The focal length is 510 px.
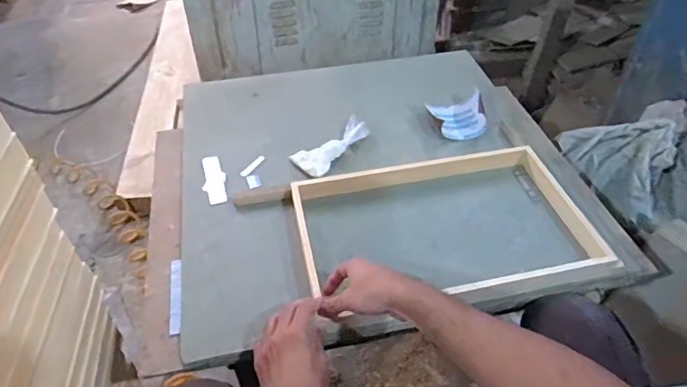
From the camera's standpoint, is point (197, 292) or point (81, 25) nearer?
point (197, 292)

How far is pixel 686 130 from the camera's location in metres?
0.88

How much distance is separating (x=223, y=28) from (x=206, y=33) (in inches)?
2.27

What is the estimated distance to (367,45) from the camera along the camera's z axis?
5.464 ft

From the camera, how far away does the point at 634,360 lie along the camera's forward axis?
0.59m

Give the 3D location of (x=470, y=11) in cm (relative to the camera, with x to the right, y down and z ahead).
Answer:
(50.2, -72.1, 201.1)

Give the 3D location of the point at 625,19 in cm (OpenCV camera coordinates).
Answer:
(89.9, -55.5, 162.0)

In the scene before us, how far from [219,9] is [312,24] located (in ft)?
0.92

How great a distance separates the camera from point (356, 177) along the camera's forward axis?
2.585 ft

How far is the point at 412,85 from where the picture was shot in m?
1.02

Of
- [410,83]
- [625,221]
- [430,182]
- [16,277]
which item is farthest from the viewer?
[410,83]

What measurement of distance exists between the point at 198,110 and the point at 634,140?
0.78 metres

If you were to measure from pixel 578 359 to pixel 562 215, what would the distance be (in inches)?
15.30

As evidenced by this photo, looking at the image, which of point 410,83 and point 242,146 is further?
point 410,83

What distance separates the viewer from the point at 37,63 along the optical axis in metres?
2.06

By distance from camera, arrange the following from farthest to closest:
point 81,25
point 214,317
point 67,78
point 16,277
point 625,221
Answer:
point 81,25 > point 67,78 > point 625,221 > point 214,317 > point 16,277

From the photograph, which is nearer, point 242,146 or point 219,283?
point 219,283

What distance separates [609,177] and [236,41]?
1.13 metres

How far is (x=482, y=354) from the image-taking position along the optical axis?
434 mm

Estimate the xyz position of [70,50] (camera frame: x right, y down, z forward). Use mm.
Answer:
(-1145, -599, 2133)

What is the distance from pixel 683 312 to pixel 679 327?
31mm

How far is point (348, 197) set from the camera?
2.571 feet

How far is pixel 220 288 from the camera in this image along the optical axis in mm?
672
